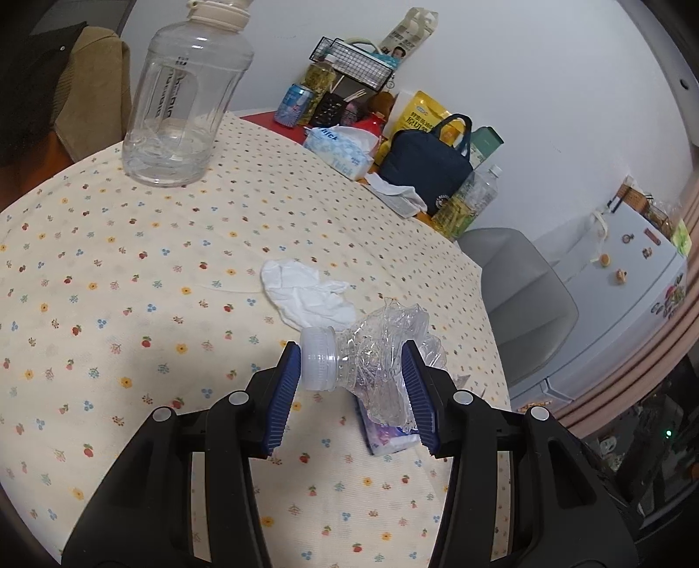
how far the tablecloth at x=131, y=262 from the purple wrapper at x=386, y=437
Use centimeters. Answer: My estimate is 24.1 centimeters.
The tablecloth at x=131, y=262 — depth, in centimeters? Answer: Approximately 16.3 centimeters.
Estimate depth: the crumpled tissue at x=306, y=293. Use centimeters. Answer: Approximately 22.6 centimeters.
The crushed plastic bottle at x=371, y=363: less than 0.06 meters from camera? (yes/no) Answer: No.
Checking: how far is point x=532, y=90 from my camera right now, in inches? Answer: Around 25.9 inches.
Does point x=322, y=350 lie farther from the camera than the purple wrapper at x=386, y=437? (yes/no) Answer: No.
